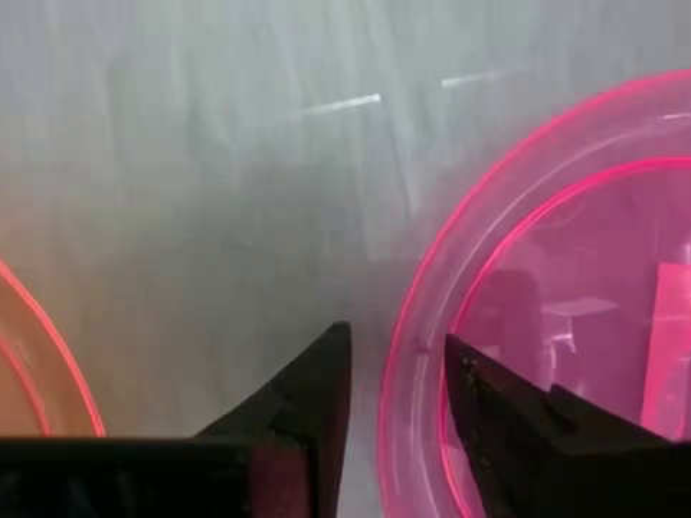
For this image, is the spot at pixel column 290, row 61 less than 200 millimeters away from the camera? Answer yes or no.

yes

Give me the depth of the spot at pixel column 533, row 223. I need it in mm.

Estimated at 115 millimeters.

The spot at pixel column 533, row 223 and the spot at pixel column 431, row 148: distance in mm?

Around 32 millimeters.

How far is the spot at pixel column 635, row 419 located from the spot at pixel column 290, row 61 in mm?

~122 millimeters

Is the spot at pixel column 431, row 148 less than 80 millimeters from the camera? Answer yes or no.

no

